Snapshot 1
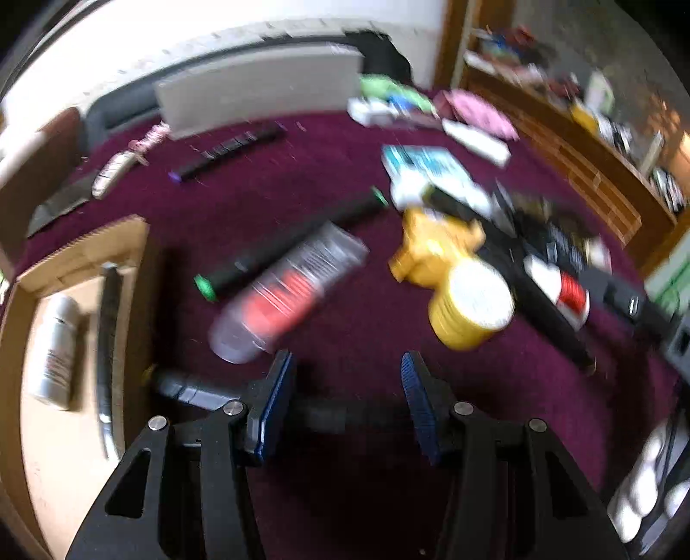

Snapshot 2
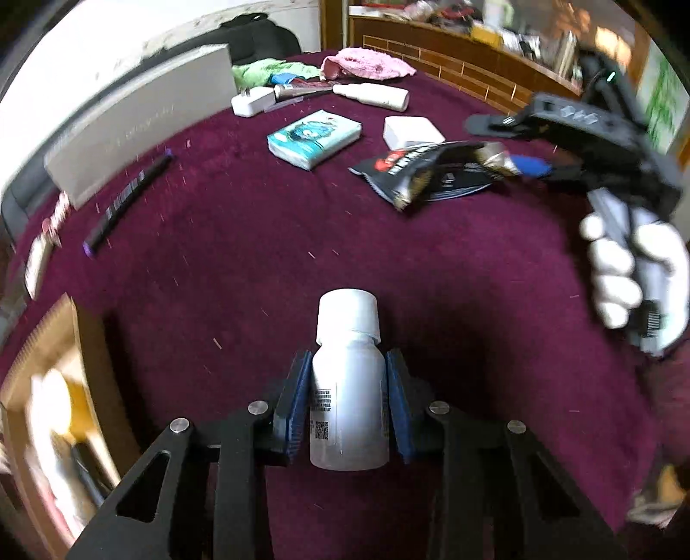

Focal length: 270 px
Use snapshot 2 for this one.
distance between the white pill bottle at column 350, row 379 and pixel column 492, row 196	20.0 cm
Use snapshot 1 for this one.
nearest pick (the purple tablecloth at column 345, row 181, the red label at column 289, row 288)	the red label
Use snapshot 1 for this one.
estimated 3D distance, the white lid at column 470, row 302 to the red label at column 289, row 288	9.6 cm
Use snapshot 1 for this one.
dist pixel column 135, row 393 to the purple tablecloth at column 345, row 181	22.2 cm
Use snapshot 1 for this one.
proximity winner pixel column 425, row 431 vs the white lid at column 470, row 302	pixel column 425, row 431
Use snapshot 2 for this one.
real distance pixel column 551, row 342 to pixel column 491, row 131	15.1 cm
